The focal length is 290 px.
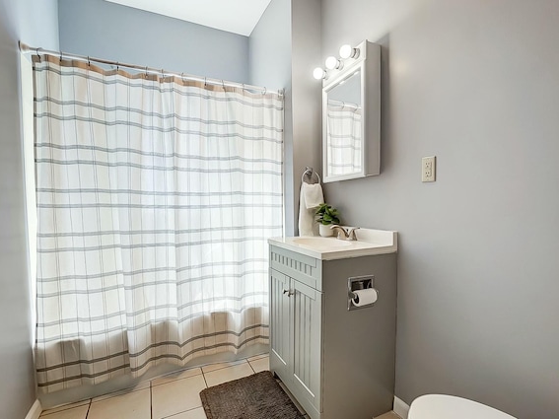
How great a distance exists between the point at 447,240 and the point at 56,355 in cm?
220

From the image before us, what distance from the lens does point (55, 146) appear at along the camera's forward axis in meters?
1.65

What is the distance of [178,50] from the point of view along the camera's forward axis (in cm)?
268

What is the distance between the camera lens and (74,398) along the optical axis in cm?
177

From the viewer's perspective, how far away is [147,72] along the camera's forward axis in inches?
73.3

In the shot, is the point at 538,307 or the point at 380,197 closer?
the point at 538,307

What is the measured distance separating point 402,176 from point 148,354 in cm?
192

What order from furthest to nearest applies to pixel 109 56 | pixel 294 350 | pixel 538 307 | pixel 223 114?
pixel 109 56 > pixel 223 114 > pixel 294 350 > pixel 538 307

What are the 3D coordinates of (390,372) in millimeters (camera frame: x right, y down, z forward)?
(615, 893, 1543)

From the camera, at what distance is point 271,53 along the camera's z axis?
239 cm

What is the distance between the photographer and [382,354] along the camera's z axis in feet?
4.96

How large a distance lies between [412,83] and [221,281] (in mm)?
1727

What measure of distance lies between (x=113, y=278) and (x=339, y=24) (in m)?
2.20

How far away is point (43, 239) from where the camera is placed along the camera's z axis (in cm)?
162

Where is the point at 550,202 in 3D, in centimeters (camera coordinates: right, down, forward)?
(92, -2, 93)

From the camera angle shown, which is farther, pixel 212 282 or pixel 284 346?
pixel 212 282

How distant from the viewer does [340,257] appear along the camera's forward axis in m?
1.39

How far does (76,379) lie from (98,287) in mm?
555

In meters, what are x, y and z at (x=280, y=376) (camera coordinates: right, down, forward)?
(0.01, 1.06, 1.81)

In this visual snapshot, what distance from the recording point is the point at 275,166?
86.6 inches

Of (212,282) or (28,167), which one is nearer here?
(28,167)

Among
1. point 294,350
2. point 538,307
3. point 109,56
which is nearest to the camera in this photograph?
point 538,307

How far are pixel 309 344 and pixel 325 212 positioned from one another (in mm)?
850
